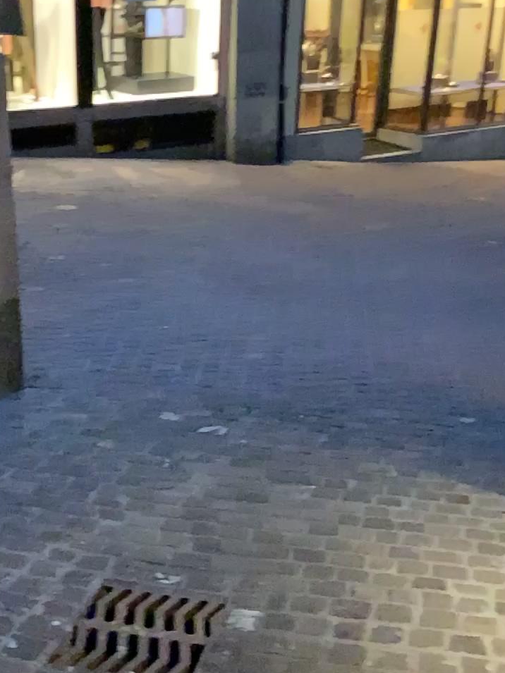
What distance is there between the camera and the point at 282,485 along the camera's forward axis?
3.86 m

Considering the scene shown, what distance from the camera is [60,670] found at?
2.63m

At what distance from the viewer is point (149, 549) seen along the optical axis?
10.9 feet

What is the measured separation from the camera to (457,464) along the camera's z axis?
418 centimetres

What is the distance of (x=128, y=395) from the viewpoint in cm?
477

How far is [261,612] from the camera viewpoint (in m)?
2.97

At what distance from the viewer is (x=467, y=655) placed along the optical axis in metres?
2.76

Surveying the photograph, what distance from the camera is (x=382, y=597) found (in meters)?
3.06
